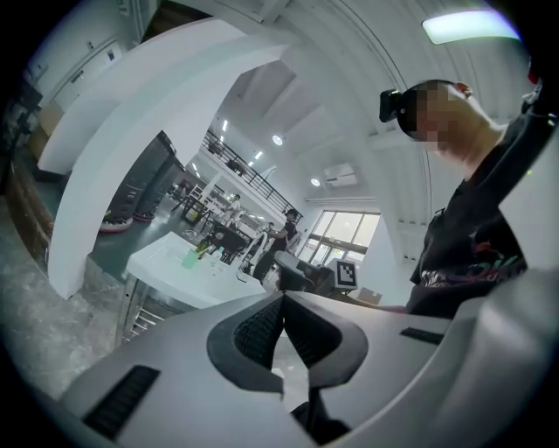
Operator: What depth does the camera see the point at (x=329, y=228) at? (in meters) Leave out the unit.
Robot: 5.73
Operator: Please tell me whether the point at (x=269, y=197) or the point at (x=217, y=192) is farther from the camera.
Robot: point at (x=269, y=197)
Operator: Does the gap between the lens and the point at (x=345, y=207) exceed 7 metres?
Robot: no
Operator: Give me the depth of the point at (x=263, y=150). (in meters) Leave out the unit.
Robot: 5.58
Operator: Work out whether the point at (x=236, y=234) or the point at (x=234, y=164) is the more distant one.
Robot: point at (x=234, y=164)
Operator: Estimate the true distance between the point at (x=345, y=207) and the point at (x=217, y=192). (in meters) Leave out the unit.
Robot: 5.61
